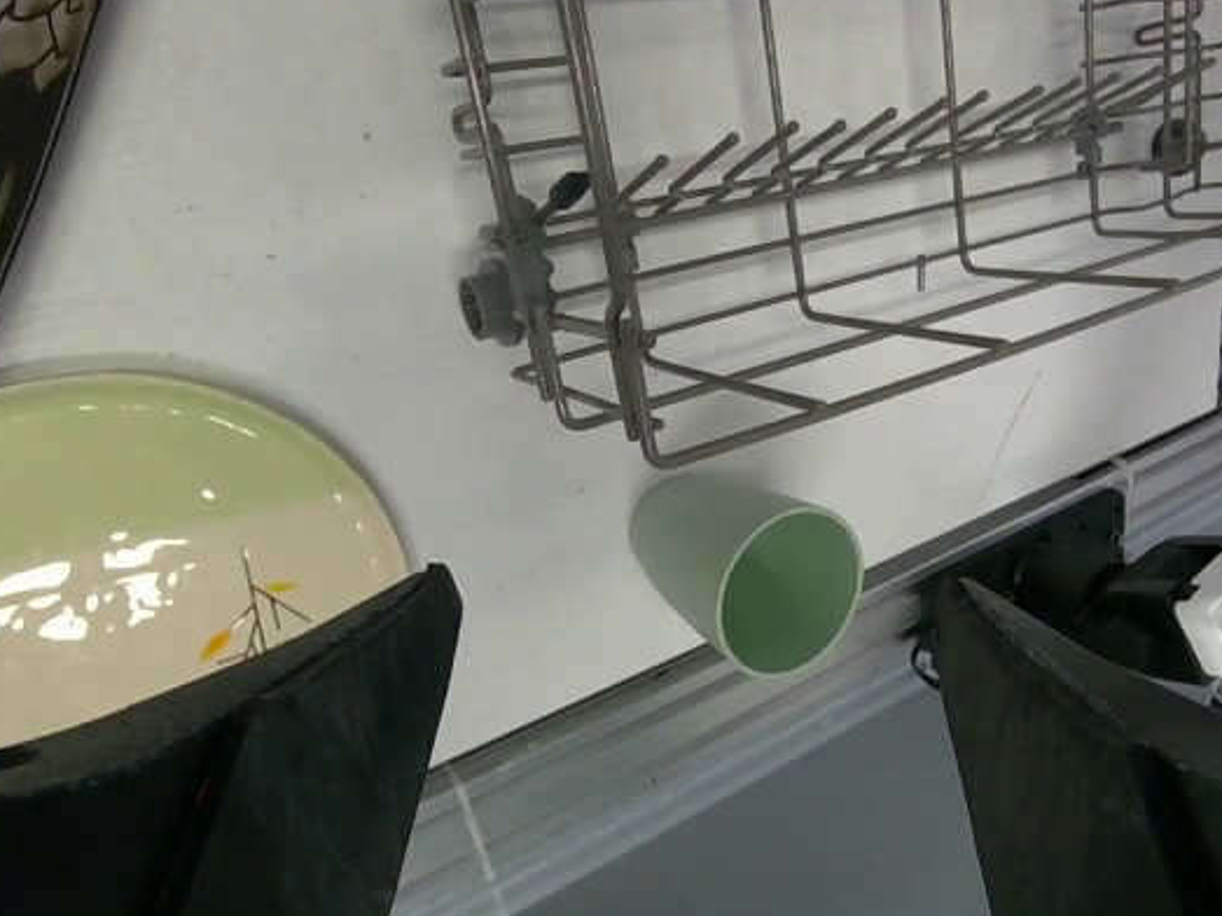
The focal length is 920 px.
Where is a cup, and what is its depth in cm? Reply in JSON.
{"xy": [776, 583], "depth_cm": 44.7}
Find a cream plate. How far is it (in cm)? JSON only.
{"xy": [176, 526], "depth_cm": 34.6}
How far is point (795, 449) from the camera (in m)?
0.51
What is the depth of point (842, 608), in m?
0.42
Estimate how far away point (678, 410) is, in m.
0.46
